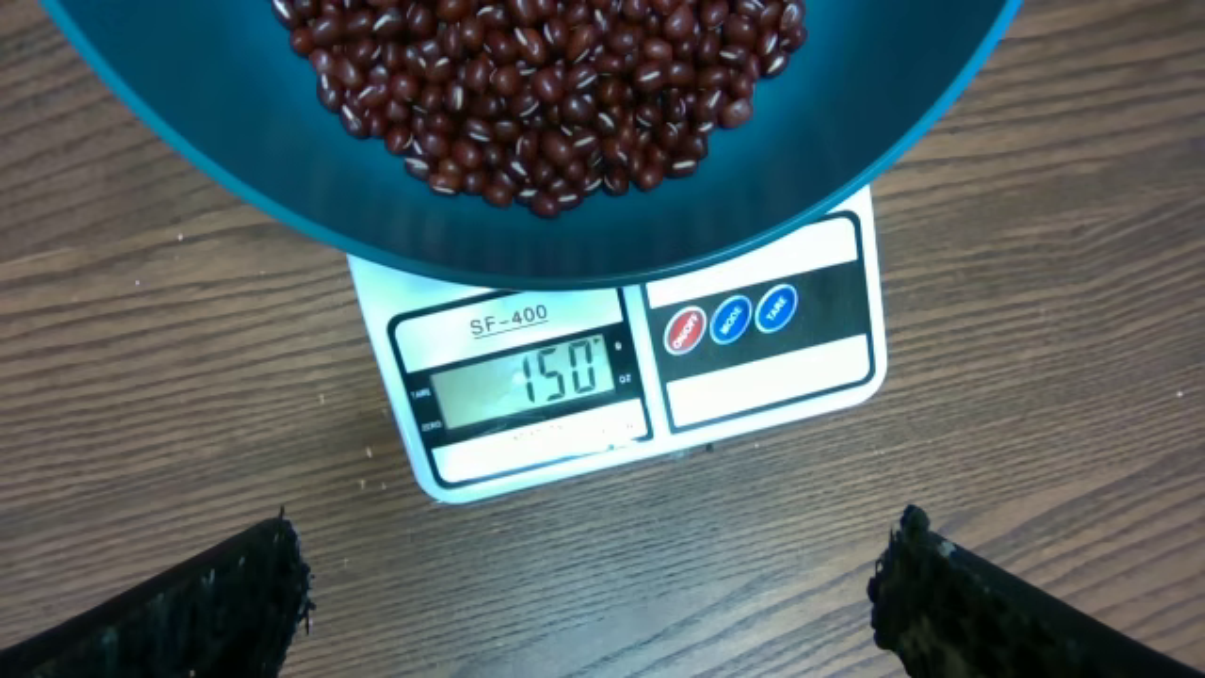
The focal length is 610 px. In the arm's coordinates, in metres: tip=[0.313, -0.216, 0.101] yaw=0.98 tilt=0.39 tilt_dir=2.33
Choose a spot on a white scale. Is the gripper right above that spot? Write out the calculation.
White scale: pixel (554, 385)
Going straight down, the gripper lands at: (575, 426)
Error right in the image ≈ -0.006 m
Error up in the image ≈ 0.013 m
Image right, in the arm's axes = (cos(yaw), sin(yaw)) = (cos(0.98), sin(0.98)) = (0.557, 0.830)
Image up, in the arm's axes = (-sin(yaw), cos(yaw)) = (-0.830, 0.557)
Move = error right × image right + error up × image up = -0.006 × (0.557, 0.830) + 0.013 × (-0.830, 0.557) = (-0.014, 0.002) m
New position = tip + move = (0.313, -0.216) + (-0.014, 0.002) = (0.299, -0.214) m
Distance to move = √((-0.014)² + 0.002²) = 0.014 m
Lined up (within 0.02 m)? 0.014 < 0.02, so yes
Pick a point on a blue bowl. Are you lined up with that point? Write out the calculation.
Blue bowl: pixel (194, 57)
Going straight down, the gripper lands at: (575, 426)
Error right in the image ≈ -0.071 m
Error up in the image ≈ 0.082 m
Image right, in the arm's axes = (cos(yaw), sin(yaw)) = (cos(0.98), sin(0.98)) = (0.557, 0.830)
Image up, in the arm's axes = (-sin(yaw), cos(yaw)) = (-0.830, 0.557)
Move = error right × image right + error up × image up = -0.071 × (0.557, 0.830) + 0.082 × (-0.830, 0.557) = (-0.108, -0.013) m
New position = tip + move = (0.313, -0.216) + (-0.108, -0.013) = (0.205, -0.229) m
Distance to move = √((-0.108)² + (-0.013)²) = 0.109 m
Lined up (within 0.02 m)? 0.109 ≥ 0.02, so no
